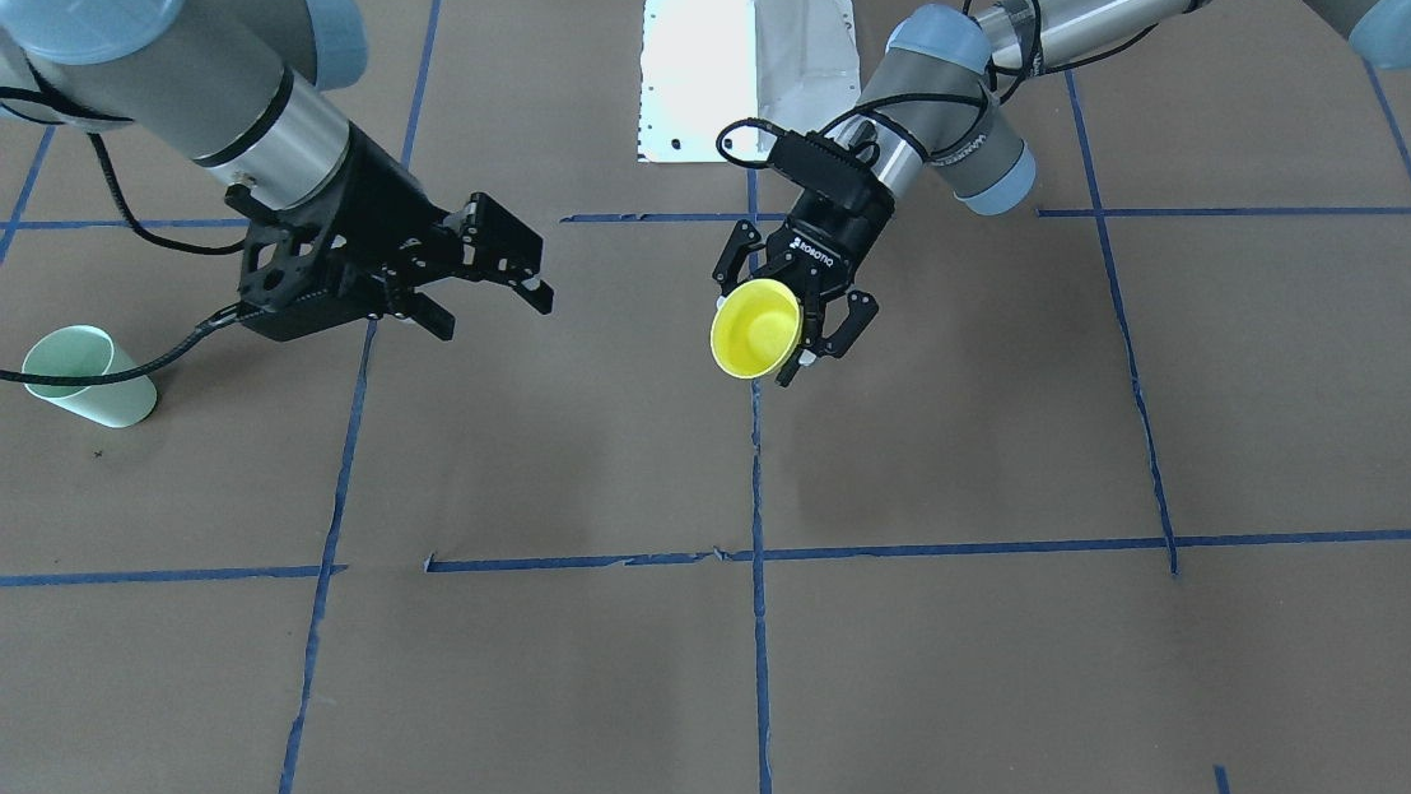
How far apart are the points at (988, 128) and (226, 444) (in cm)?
77.7
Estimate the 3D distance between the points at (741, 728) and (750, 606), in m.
0.109
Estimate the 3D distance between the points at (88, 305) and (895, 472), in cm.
85.6
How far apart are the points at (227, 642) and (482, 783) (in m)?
0.266
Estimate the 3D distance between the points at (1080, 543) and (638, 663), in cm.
43.2
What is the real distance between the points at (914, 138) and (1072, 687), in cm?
49.9
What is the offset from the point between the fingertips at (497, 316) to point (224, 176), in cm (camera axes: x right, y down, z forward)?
-8.2, -4.9, -18.4
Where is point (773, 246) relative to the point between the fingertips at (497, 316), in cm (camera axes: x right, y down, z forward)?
20.5, -7.2, 8.0
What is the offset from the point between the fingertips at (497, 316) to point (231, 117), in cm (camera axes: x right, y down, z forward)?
-5.9, -7.0, -21.3
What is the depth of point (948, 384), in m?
0.919
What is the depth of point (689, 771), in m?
0.754
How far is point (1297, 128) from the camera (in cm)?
108.2
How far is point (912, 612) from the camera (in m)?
0.820
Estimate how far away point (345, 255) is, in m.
0.541
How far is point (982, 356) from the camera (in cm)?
93.5
